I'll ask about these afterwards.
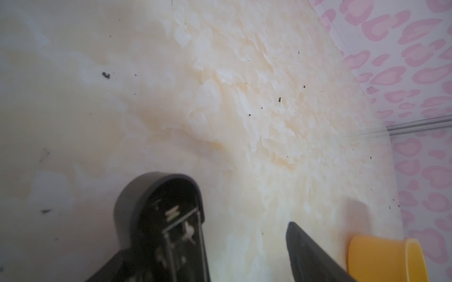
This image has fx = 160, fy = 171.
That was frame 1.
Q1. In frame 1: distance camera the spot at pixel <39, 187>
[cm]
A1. 7.6 centimetres

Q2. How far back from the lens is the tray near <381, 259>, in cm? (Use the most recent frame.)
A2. 21.6 centimetres

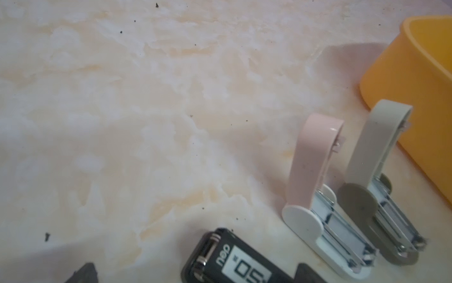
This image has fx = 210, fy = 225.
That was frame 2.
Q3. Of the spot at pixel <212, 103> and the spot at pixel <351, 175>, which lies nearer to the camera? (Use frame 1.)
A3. The spot at pixel <212, 103>

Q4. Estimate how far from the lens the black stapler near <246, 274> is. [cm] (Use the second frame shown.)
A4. 9.8 centimetres

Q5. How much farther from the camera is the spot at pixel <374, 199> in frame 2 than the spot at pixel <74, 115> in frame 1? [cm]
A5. 7.8 centimetres

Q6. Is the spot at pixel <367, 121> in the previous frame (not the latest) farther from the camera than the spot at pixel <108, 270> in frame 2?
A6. Yep

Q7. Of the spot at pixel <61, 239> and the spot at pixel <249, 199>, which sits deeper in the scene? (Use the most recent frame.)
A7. The spot at pixel <249, 199>

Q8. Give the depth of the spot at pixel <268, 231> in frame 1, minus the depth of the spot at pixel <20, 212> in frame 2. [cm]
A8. 5.6 centimetres

